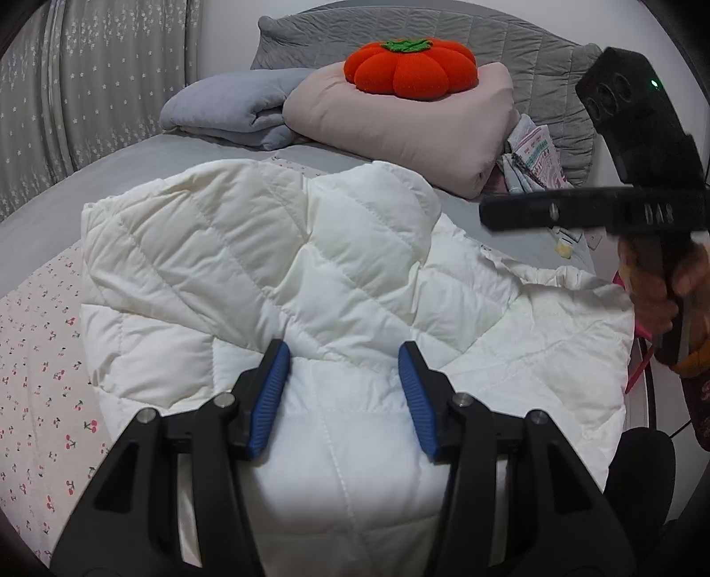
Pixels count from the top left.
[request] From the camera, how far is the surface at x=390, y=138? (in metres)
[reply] Around 0.523 metres.
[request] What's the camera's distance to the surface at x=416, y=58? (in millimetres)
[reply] Around 456 millimetres.
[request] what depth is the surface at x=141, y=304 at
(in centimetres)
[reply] 11.5 centimetres.
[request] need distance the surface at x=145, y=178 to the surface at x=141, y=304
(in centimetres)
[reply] Straight line: 67.2 centimetres.
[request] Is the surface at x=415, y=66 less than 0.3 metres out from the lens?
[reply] no
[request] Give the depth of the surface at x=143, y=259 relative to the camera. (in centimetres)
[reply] 11.7 centimetres.
